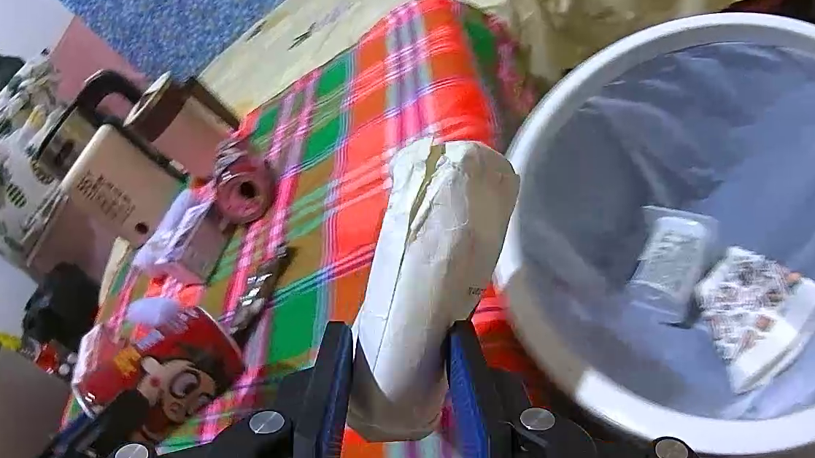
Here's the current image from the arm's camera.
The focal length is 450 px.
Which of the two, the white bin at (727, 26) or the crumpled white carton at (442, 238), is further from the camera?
The white bin.

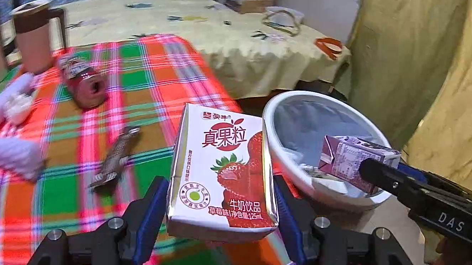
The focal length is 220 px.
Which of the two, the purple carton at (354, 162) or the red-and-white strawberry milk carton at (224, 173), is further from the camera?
The purple carton.

